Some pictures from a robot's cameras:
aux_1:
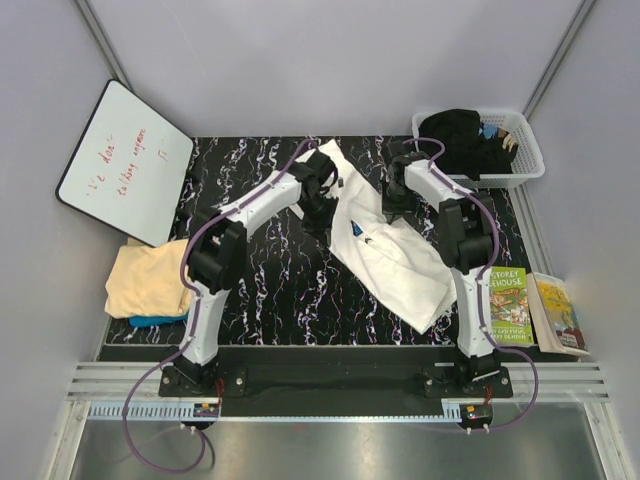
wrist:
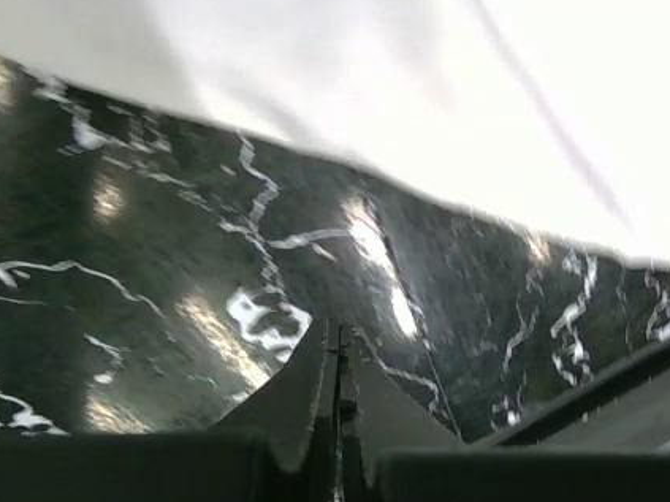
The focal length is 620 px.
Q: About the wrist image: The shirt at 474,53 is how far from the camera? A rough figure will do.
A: 190 millimeters
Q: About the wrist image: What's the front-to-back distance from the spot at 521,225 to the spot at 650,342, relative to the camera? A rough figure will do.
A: 114 millimeters
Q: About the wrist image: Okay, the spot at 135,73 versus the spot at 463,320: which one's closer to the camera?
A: the spot at 135,73
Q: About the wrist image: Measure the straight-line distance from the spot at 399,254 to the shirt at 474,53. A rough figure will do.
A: 80 millimeters
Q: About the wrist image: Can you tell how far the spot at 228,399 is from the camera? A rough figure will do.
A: 255 millimeters
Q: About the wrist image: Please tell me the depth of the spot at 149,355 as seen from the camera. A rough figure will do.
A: 223 millimeters
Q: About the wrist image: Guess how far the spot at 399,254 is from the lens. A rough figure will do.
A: 237 millimeters
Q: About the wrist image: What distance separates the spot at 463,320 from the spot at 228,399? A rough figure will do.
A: 109 millimeters
